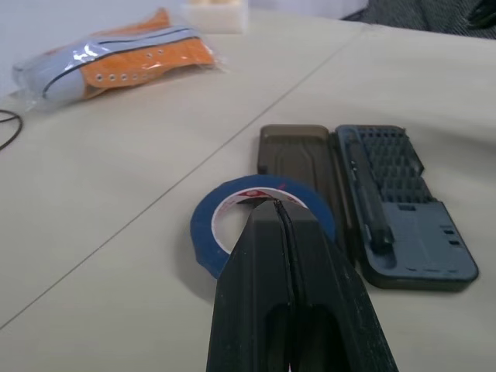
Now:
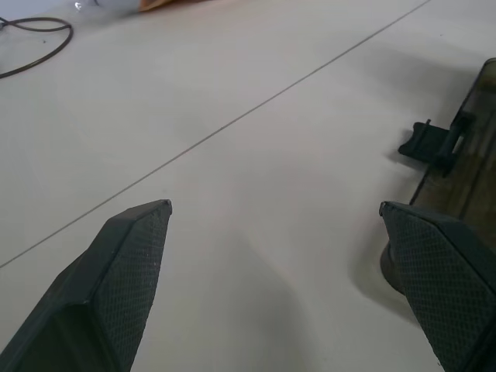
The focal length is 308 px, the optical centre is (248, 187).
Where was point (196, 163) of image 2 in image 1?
[157, 220]
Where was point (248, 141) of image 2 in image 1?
[192, 199]
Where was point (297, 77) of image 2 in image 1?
[220, 147]
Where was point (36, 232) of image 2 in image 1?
[40, 293]
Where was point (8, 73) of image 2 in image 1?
out of view
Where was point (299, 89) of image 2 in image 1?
[222, 156]
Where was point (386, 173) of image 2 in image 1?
hidden
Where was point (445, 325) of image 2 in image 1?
on the gripper
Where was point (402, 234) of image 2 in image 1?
on the gripper
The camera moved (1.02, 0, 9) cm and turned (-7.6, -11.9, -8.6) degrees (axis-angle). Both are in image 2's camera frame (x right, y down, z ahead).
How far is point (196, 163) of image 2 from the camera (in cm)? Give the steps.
In image 1: (157, 220)
Lens distortion: small
Corrected for the turn = (157, 220) rotated by (7.6, 11.9, 8.6) degrees = (223, 170)
Parallax in x = 223 - 196 = 27 px
Pixels from centre = 223 - 248 = -25 px
Depth = (focal length * move right - pixels from centre * move ahead) / parallax = (308 * 1.02 - (-25) * 9) / 27 = (314.16 - (-225)) / 27 = 539.16 / 27 = 20.0 cm
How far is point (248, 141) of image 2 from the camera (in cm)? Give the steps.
In image 1: (192, 199)
Lens distortion: small
Corrected for the turn = (192, 199) rotated by (7.6, 11.9, 8.6) degrees = (258, 155)
Parallax in y = 155 - 141 = 14 px
Pixels from centre = 155 - 187 = -32 px
Depth = (focal length * move down - pixels from centre * move ahead) / parallax = (308 * 0 - (-32) * 9) / 14 = (0 - (-288)) / 14 = 288 / 14 = 20.6 cm
